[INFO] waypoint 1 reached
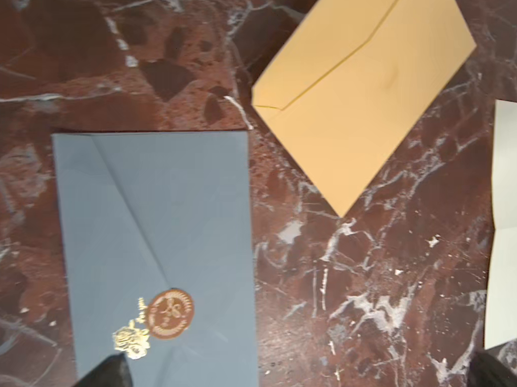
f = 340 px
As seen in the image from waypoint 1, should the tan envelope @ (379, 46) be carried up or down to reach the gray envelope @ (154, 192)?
down
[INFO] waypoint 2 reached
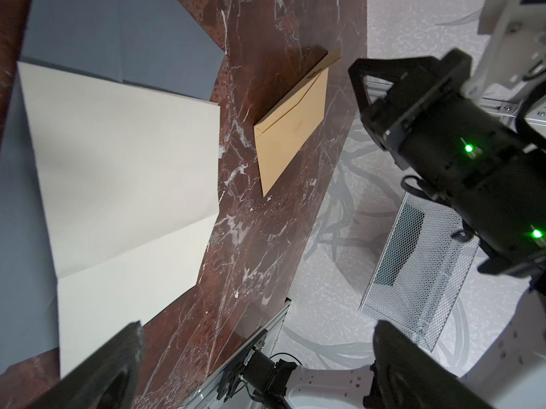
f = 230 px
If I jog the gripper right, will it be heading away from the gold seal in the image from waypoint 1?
yes
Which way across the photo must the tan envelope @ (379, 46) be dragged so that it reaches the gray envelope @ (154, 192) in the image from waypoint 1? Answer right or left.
left
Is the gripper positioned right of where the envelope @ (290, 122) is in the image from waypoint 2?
no
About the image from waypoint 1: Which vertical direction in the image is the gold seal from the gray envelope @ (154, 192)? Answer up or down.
down
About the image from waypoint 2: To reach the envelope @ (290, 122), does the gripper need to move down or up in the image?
up
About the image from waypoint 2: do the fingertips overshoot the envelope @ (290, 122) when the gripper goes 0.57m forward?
yes
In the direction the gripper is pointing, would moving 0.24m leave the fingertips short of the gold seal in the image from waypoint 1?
no
